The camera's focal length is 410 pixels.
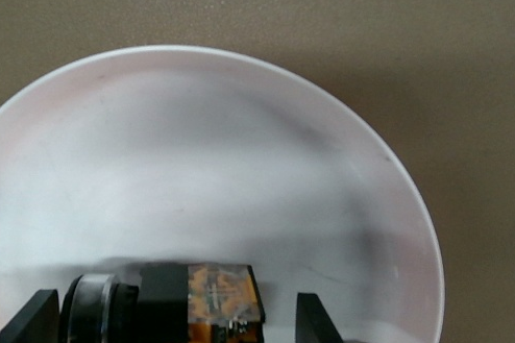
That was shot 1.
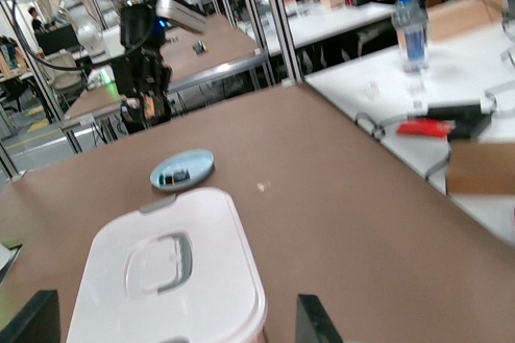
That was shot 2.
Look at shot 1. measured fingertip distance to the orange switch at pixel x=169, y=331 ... 3.5cm
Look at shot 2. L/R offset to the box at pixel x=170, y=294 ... left: 3.0cm
